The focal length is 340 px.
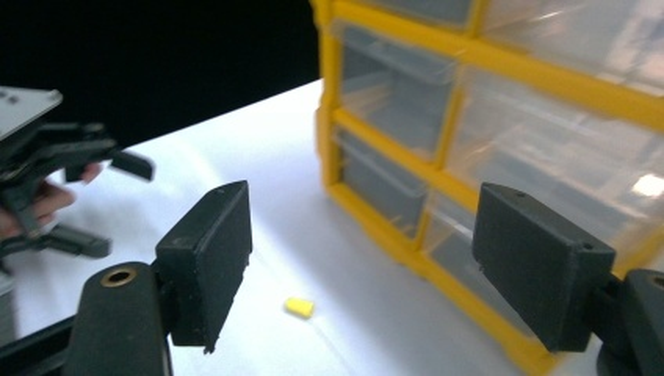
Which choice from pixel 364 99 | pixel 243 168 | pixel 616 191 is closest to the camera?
pixel 616 191

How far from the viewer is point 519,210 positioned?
0.278ft

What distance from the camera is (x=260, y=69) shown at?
1.115m

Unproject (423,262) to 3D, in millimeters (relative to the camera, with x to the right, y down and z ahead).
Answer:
(83, 66, 304)

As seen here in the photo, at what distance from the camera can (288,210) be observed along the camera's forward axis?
389 millimetres

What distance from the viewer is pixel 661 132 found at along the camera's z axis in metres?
0.136

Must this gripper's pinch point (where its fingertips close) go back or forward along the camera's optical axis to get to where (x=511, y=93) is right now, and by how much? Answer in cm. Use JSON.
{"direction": "forward", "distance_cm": 6.8}

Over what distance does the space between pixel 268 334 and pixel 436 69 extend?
0.240 metres

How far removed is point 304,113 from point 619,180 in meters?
0.437

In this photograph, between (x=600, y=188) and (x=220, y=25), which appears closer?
(x=600, y=188)

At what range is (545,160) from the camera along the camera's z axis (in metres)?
0.187

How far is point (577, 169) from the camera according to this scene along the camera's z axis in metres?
0.175

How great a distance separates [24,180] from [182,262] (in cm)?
27.8

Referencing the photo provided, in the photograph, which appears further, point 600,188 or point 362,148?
point 362,148

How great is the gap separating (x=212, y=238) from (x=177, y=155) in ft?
1.433

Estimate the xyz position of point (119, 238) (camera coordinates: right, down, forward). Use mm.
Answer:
(-225, 54, 361)

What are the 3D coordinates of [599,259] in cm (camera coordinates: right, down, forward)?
(5.5, 1.4, 6.8)

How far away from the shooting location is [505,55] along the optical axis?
0.175 meters

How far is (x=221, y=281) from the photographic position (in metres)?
0.079

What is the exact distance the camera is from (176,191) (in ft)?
1.358

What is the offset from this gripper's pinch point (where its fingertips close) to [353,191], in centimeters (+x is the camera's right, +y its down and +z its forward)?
(1.6, -0.5, 26.0)

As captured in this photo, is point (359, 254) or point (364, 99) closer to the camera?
point (364, 99)

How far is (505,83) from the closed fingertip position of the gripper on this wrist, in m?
0.128

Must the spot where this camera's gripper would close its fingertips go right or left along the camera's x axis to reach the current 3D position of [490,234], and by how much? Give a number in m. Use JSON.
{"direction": "right", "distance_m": 0.036}

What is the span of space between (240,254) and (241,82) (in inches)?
43.33

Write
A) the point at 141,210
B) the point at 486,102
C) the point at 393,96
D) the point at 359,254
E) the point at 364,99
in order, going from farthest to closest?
the point at 141,210, the point at 359,254, the point at 364,99, the point at 393,96, the point at 486,102

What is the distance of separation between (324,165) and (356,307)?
0.493 feet
